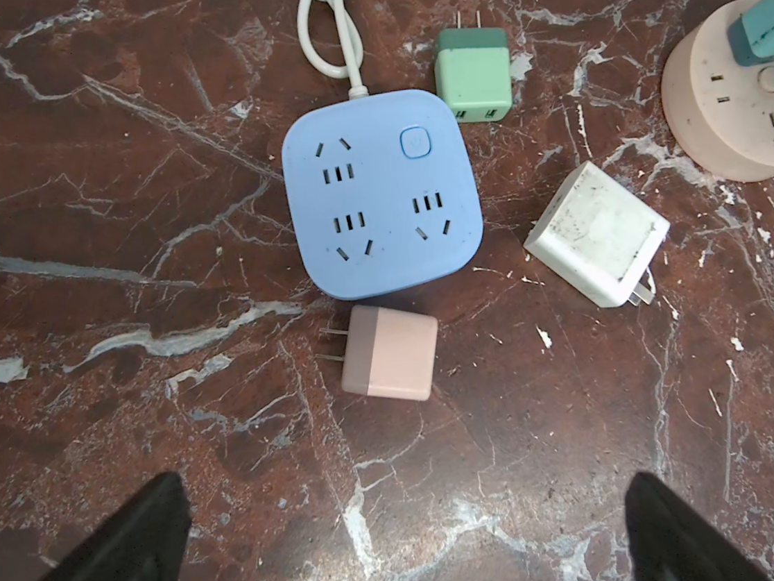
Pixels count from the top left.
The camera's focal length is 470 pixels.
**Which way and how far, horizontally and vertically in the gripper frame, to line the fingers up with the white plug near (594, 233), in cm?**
The alignment correction needed for the white plug near (594, 233) in the gripper's frame is 10.2 centimetres to the right and 2.4 centimetres down.

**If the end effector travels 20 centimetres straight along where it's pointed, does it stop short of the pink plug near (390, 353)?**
No.

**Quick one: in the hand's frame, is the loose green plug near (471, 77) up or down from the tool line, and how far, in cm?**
The TCP, moving up or down in the gripper's frame to center on the loose green plug near (471, 77), needs to go 4.4 centimetres up.

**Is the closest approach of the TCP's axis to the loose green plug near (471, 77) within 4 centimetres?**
No.

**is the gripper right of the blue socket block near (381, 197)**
Yes.

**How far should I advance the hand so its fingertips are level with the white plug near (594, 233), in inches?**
The fingertips would draw level with the white plug near (594, 233) after a forward move of 6.4 inches.

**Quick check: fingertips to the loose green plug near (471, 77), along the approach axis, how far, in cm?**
In the gripper's forward direction, the gap from the tips to the loose green plug near (471, 77) measures 21.4 centimetres.

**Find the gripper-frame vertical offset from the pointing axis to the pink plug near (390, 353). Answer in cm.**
For the arm to point straight at the pink plug near (390, 353), its up/down shift in the gripper's frame is 6.9 centimetres down.

